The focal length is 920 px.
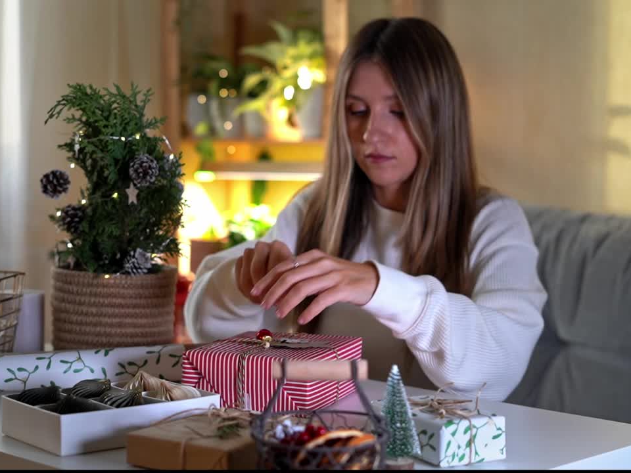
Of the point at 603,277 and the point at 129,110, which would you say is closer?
the point at 129,110

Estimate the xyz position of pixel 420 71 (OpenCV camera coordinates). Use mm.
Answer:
(179, -280, 1570)

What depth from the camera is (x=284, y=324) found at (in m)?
1.68

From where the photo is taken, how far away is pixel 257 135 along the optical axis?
3028 mm

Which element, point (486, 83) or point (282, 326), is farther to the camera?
point (486, 83)

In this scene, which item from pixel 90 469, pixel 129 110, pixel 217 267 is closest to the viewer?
pixel 90 469

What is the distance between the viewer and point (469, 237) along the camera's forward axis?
1.56 meters

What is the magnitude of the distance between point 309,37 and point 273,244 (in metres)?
1.76

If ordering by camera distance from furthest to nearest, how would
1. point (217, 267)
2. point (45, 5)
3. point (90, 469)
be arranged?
point (45, 5), point (217, 267), point (90, 469)

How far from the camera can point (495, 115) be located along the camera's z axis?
236 centimetres

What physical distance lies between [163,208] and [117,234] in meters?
0.07

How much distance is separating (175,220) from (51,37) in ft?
4.09

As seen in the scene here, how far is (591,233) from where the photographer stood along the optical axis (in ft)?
5.98

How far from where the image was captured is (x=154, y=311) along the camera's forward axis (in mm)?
1299

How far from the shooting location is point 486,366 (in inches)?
51.3

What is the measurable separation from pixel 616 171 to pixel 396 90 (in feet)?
2.45

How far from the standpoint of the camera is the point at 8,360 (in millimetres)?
1082

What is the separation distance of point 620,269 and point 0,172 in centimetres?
146

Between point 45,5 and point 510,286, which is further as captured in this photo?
point 45,5

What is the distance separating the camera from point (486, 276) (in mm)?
1447

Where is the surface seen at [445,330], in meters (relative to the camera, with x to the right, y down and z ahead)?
(0.17, 0.12, 1.20)

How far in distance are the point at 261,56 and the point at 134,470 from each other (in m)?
2.47

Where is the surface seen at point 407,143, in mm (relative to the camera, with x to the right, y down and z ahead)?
(159, -160, 1587)
